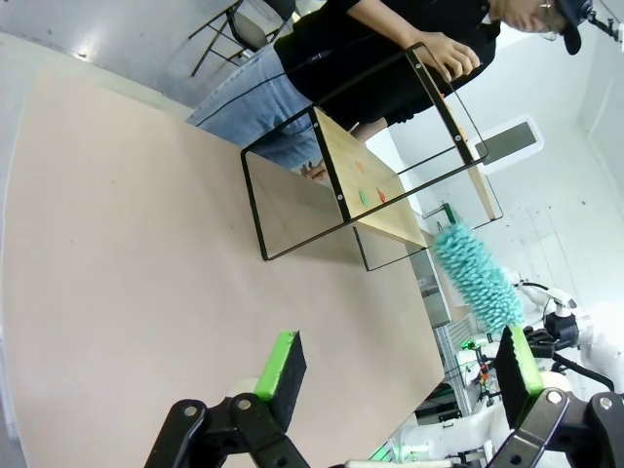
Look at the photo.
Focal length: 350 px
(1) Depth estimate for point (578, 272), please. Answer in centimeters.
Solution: 252.4
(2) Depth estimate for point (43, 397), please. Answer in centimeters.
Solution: 21.3
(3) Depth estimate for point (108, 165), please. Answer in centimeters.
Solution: 36.7
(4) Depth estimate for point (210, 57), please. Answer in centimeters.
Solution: 209.5
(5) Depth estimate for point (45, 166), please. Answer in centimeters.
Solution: 29.0
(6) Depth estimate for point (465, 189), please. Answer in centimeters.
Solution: 318.9
